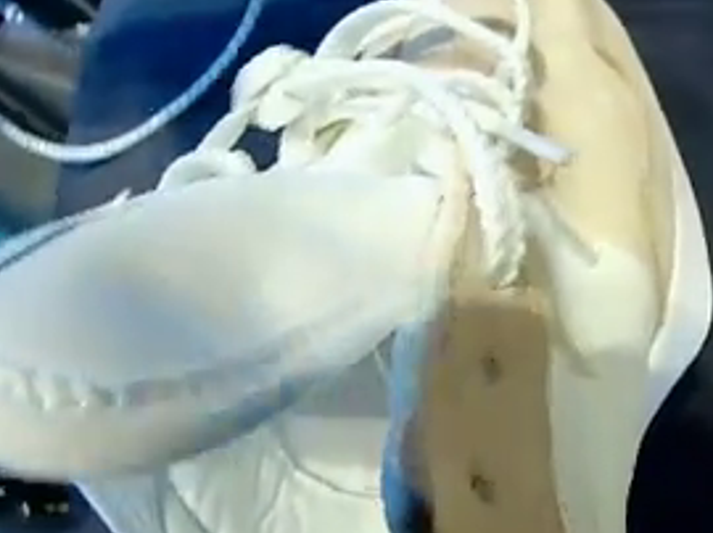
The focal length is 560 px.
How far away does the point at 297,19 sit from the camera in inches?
14.05

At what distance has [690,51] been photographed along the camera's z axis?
8.59 inches

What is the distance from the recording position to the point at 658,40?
22.8cm

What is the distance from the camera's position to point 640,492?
175mm

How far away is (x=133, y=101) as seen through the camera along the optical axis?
0.435 m

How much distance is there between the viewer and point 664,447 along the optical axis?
176 millimetres

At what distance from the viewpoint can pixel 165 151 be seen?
0.381 m

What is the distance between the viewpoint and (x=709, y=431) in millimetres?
169

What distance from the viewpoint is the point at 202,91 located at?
38.0 cm
